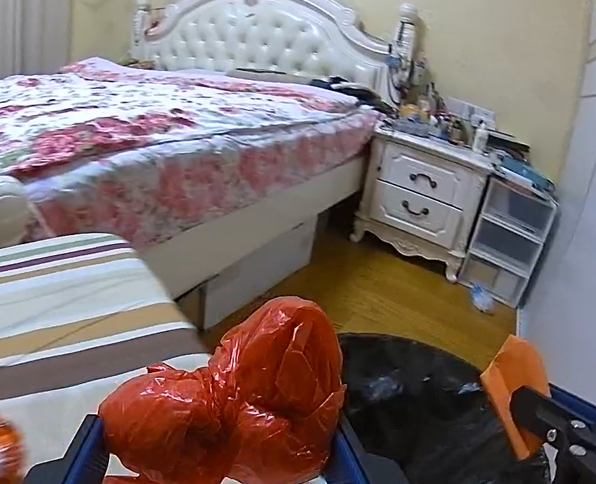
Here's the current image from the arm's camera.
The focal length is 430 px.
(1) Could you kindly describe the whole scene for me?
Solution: This is a bedroom with a wooden floor, where a bed with floral bedding and a tufted white headboard stands beside a cluttered white nightstand and a small set of see-through drawers. In the foreground, there is a crumpled red plastic bag, a striped surface on the left and a bin with a black liner on the right. A piece of something orange is next to a dark tool at the right edge.
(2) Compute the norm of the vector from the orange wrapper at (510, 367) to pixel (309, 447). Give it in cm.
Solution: About 13.8 cm.
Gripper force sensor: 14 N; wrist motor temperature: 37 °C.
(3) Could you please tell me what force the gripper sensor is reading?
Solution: The gripper force sensor is reading 14 N.
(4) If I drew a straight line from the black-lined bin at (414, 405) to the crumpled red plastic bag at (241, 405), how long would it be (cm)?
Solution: About 36.0 cm.
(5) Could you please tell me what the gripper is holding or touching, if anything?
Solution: The gripper appears to be holding a crumpled red plastic bag.
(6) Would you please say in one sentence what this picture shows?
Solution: It shows a bedroom seen from a gripper's camera, with a red plastic bag in front and a black-lined bin beside it.
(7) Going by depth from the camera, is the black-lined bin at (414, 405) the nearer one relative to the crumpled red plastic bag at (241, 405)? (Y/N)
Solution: N.
